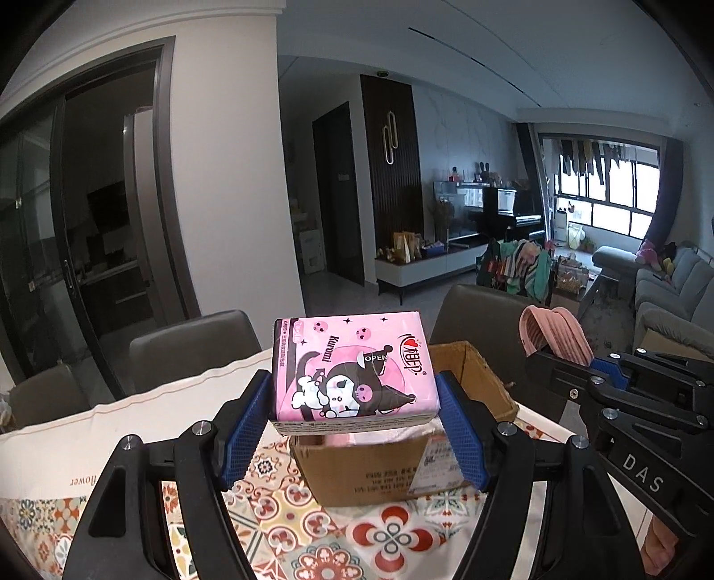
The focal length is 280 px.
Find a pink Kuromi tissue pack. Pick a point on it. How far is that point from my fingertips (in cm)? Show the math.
Where the fingertips would meet: at (353, 375), depth ~ 13.1 cm
Pink Kuromi tissue pack: at (355, 373), depth ~ 10.5 cm
Forward = object depth - fingertip depth = 10.5 - 13.1 = -2.6 cm
Right of the fingertips ~ 0.1 cm
Down from the fingertips ~ -0.8 cm
Distance = sqrt(forward**2 + right**2 + down**2) = sqrt((-2.6)**2 + 0.1**2 + (-0.8)**2) = 2.7 cm
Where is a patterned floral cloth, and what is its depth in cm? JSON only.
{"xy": [328, 534], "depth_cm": 24.9}
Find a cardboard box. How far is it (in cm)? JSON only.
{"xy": [358, 474], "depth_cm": 24.5}
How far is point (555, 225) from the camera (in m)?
4.325
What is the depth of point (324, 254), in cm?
375.7
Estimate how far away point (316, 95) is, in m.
2.588
